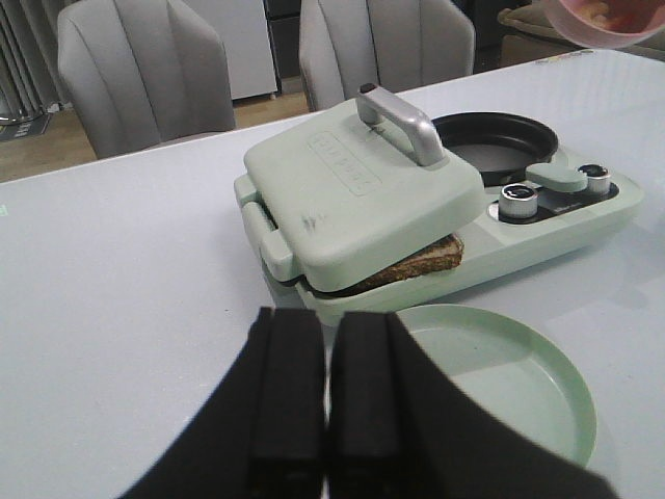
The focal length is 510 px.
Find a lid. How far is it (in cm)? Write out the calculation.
Pixel: (343, 197)
Opposite edges: (253, 243), (439, 142)
Size in the image = sqrt((439 - 253)**2 + (243 - 142)**2) = 212 px
Real size ~ 18.5 cm
Distance from the camera = focal length * real size / size in the image = 510 * 18.5 / 212 = 44.5 cm
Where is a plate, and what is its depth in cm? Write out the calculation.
Pixel: (511, 369)
Opposite edges: (422, 306), (596, 432)
Size in the image = sqrt((596 - 422)**2 + (432 - 306)**2) = 215 px
Real size ~ 15.4 cm
Distance from the camera = focal length * real size / size in the image = 510 * 15.4 / 215 = 36.5 cm
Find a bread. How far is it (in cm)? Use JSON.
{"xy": [442, 255], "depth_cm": 41.3}
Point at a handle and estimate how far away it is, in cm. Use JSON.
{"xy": [375, 103], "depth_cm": 47.8}
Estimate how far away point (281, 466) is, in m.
0.072
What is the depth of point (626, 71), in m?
0.947
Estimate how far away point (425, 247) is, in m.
0.417
